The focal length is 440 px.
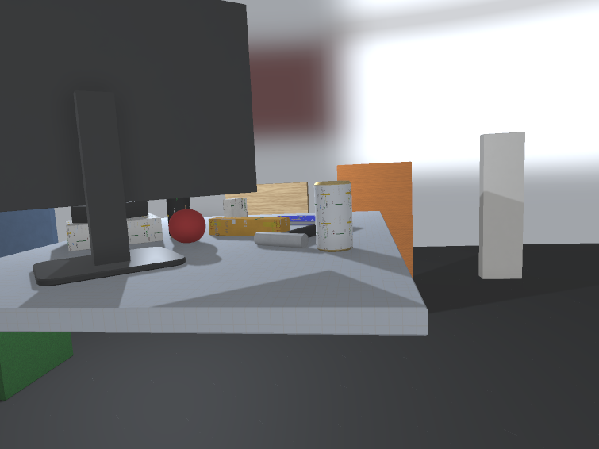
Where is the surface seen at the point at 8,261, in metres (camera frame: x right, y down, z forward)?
(-0.551, 0.070, 0.819)

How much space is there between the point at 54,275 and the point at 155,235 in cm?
35.1

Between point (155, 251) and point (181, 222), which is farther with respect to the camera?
point (181, 222)

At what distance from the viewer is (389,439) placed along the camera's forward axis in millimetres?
1641

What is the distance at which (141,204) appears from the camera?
1031 millimetres

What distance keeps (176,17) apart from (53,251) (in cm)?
53.3

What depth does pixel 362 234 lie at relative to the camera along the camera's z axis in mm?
945

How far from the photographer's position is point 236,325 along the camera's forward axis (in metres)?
0.478

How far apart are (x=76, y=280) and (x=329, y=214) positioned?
0.406 meters

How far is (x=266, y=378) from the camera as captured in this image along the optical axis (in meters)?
2.164

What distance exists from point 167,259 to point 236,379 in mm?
1618

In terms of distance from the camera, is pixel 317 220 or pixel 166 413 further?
pixel 166 413

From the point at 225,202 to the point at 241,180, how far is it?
362mm

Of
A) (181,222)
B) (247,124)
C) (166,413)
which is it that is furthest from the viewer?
(166,413)

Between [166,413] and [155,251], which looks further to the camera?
[166,413]

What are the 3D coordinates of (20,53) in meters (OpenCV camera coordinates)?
(-0.408, -0.250, 0.635)

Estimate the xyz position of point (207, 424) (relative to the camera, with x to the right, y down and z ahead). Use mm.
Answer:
(-379, 821, 1788)

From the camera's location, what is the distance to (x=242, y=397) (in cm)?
198.4

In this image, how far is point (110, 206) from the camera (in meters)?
0.695

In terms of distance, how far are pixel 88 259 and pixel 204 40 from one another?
43.8 centimetres

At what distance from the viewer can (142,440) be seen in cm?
169.2

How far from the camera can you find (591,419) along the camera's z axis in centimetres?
171.4

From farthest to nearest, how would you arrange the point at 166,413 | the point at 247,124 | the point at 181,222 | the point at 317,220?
the point at 166,413, the point at 181,222, the point at 247,124, the point at 317,220
